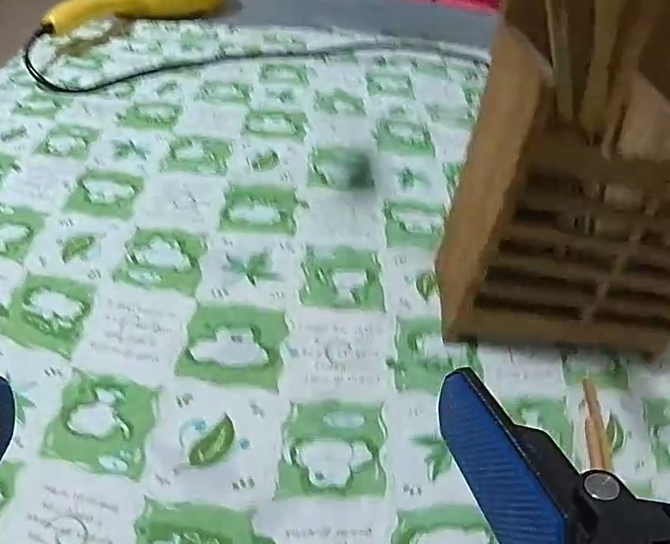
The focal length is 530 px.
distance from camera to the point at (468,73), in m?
0.492 metres.
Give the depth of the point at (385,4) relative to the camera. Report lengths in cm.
65.4 centimetres.
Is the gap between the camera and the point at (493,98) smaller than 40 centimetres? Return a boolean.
True
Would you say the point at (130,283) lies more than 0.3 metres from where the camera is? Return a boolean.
False
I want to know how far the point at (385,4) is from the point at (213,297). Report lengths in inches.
22.4 inches.
